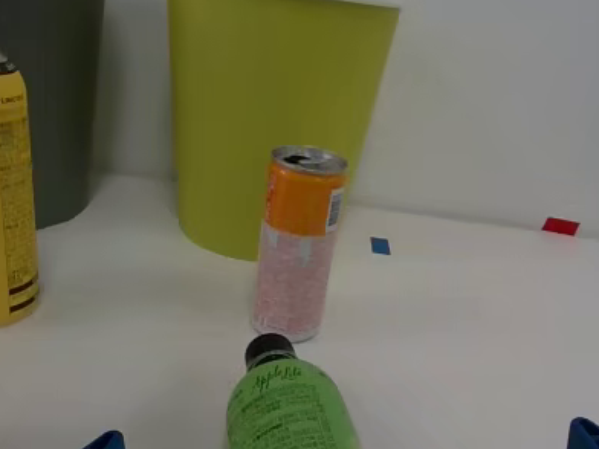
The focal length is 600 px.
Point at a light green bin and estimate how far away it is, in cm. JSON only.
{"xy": [272, 109], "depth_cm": 46.8}
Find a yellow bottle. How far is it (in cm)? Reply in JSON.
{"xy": [6, 199], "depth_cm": 36.1}
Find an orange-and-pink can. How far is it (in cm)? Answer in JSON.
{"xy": [298, 243], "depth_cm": 39.8}
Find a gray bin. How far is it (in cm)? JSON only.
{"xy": [45, 67], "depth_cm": 46.2}
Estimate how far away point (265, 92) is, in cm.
46.1
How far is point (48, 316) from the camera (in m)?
0.417
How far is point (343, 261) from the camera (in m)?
0.573
